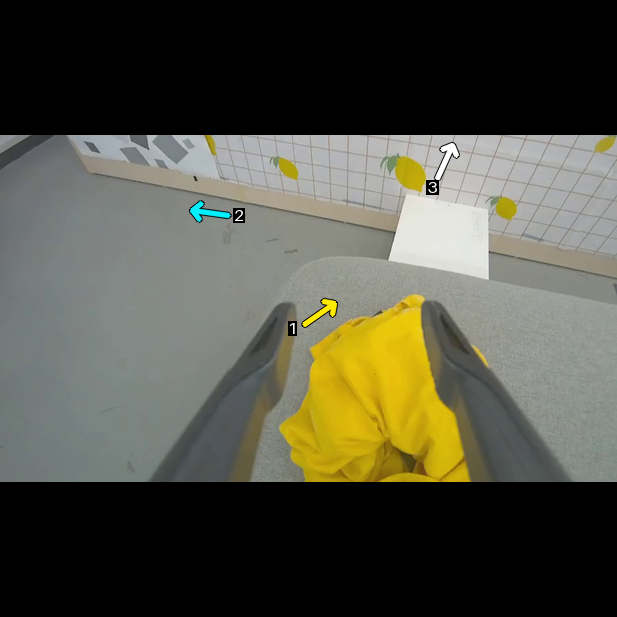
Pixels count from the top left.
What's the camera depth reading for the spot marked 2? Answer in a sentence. The estimated depth of the spot marked 2 from the camera is 106.7 cm.
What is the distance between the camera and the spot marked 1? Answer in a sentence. In camera coordinates, the spot marked 1 has a depth of 37.3 cm.
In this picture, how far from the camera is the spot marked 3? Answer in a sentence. From the viewpoint of this photo, the spot marked 3 is 66.6 cm away.
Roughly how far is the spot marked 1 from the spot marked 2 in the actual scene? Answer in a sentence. As the crow flies, the spot marked 1 to the spot marked 2 is 86.4 cm.
